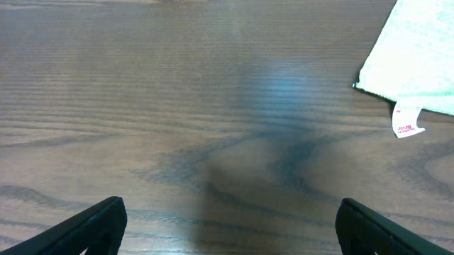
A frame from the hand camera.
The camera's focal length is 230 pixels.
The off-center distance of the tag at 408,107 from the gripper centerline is 17.0 cm to the right.
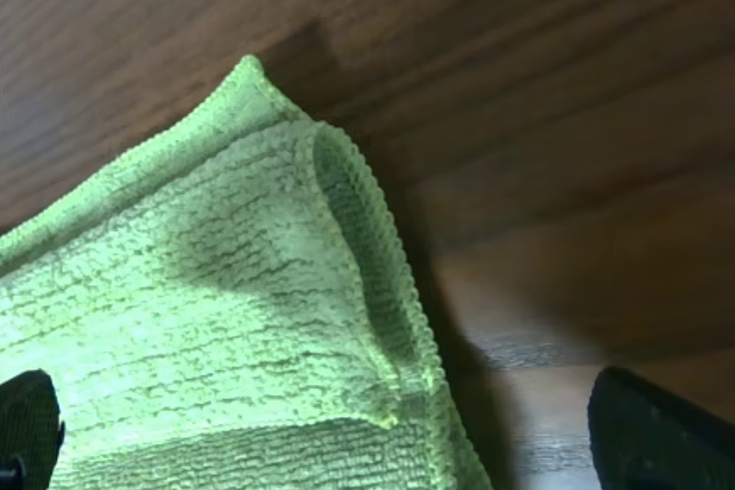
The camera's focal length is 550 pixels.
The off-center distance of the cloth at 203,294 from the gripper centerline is 2.6 cm to the left.
